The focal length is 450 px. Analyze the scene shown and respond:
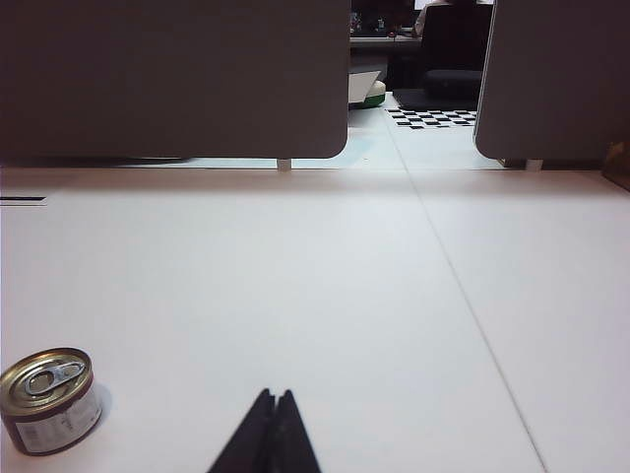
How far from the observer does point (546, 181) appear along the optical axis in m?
0.677

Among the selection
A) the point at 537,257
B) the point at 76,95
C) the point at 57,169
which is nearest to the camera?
the point at 537,257

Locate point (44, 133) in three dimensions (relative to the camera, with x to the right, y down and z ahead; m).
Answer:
(-0.428, -0.158, 0.698)

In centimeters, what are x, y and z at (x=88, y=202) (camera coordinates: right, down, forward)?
(-31.6, -4.4, 61.1)

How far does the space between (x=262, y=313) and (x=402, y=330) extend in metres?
0.120

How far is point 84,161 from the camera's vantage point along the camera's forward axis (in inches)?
30.13

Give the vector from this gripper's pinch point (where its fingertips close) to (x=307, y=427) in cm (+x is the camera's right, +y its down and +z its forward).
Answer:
(0.1, 8.5, 19.0)

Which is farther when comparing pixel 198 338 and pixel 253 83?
pixel 253 83

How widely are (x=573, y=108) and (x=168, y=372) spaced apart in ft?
2.145

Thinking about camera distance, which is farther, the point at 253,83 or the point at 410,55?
the point at 410,55

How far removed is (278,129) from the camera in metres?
0.683

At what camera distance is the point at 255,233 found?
528 mm

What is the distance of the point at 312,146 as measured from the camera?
69.6 cm

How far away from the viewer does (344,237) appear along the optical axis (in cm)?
51.7

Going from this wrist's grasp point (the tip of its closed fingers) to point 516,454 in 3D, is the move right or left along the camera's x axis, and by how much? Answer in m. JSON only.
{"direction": "right", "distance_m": 0.126}

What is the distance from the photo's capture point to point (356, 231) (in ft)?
1.747

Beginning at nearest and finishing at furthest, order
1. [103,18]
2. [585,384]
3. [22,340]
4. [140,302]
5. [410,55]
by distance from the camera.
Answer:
1. [585,384]
2. [22,340]
3. [140,302]
4. [103,18]
5. [410,55]

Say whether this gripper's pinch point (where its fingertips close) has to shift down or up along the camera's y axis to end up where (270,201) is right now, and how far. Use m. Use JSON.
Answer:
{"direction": "up", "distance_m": 0.083}

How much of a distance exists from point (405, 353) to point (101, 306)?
0.875 ft

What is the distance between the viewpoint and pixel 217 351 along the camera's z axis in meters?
0.348

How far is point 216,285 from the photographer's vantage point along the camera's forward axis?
43.1 centimetres

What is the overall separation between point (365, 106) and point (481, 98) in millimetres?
509

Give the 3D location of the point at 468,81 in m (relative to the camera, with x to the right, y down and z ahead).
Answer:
(0.377, -0.393, 1.150)

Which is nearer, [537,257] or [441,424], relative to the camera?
[441,424]

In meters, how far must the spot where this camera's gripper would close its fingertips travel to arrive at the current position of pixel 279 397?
0.223

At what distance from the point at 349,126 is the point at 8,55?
24.44 inches

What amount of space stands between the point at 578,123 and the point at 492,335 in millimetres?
467
